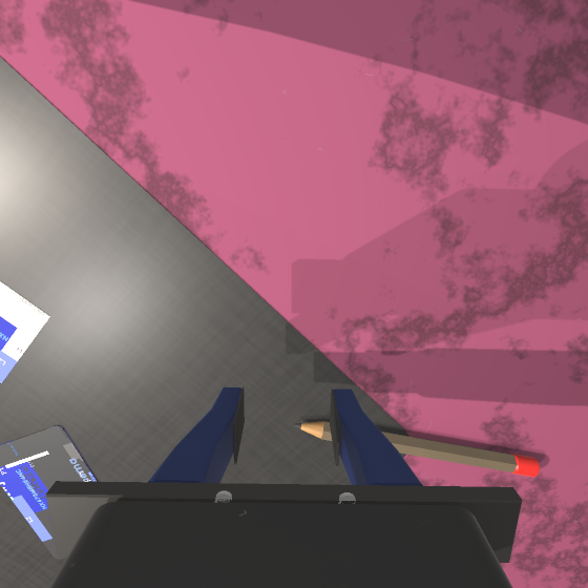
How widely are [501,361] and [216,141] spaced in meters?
0.181

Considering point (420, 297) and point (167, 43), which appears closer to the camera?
point (167, 43)

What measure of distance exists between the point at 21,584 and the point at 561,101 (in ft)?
1.342

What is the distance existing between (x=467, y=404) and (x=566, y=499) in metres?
0.093

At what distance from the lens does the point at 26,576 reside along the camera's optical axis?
0.267 meters

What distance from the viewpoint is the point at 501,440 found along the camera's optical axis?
23.5cm

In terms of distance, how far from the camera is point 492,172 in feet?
0.626

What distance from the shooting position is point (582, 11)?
0.171 metres

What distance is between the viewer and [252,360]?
0.720 feet

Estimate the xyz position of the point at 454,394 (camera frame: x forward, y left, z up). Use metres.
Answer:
(0.226, -0.087, -0.054)

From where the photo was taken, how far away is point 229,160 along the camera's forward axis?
0.622 feet

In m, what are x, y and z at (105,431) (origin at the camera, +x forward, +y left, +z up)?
(0.233, 0.106, -0.077)

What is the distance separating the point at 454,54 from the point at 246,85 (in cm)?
8.9

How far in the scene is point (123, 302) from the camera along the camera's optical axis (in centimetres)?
21.0

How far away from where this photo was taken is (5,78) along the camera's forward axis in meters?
0.179

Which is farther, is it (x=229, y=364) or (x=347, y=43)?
(x=229, y=364)
